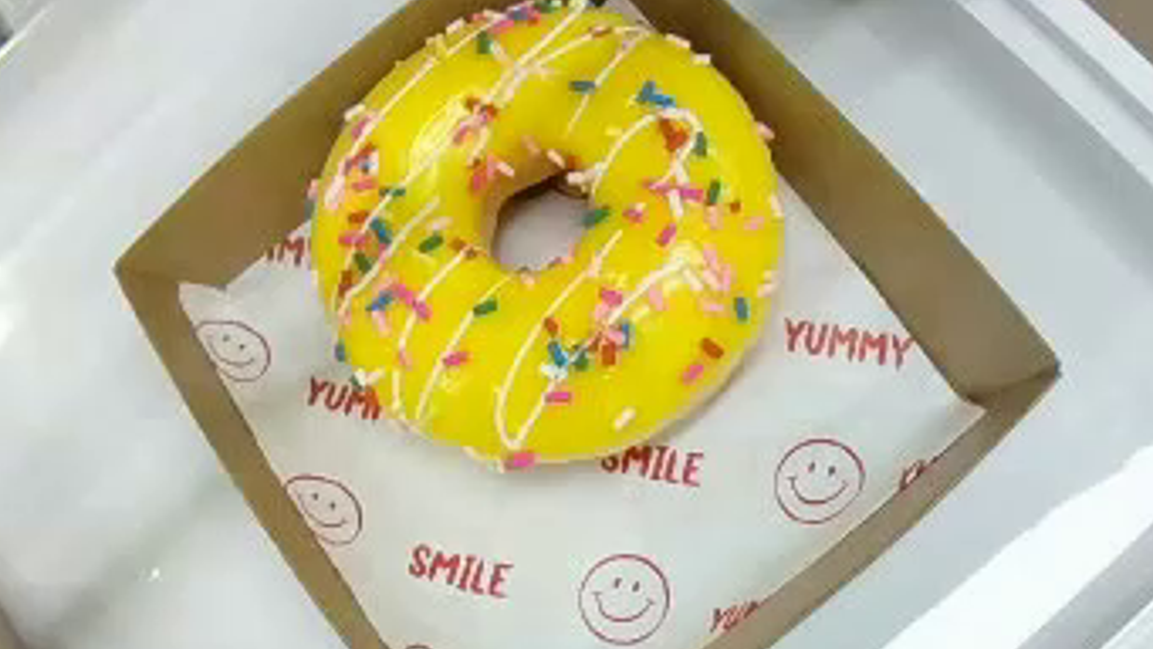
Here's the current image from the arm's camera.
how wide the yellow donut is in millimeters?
89 mm
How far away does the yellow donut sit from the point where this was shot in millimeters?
217 mm
